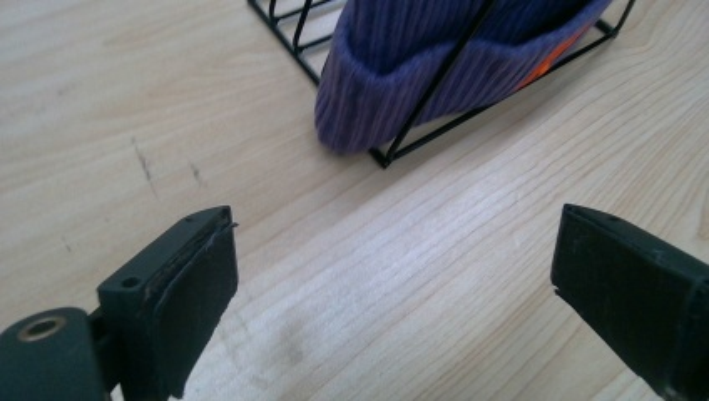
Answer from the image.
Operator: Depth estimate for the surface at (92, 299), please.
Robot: 0.151 m
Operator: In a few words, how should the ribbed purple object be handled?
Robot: Pinch a fold and lift gently
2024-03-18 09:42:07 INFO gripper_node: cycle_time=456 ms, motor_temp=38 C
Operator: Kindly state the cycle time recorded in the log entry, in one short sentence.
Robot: The recorded cycle time is 456 ms.
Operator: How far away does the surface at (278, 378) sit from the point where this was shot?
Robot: 0.140 m
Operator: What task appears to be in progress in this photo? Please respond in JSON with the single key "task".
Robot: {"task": "placing a fabric item into a wire basket or removing it from one"}
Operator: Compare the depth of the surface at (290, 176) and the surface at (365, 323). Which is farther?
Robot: The surface at (290, 176)
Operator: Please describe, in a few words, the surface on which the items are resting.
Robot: A light wood-grain surface
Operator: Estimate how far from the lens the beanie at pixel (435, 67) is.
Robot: 0.145 m
